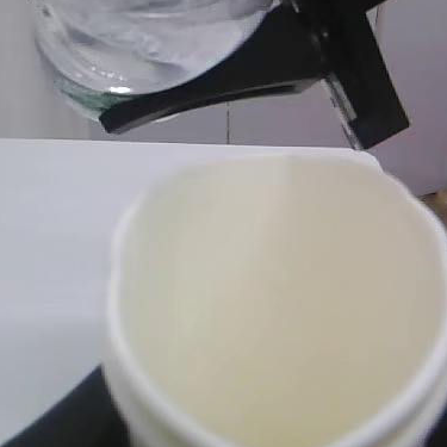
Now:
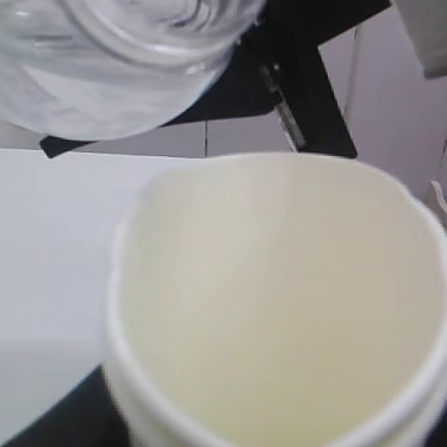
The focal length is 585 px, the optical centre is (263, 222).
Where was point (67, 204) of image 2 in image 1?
[108, 190]
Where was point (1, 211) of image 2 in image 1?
[46, 198]
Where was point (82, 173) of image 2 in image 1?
[120, 161]
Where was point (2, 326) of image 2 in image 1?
[58, 303]
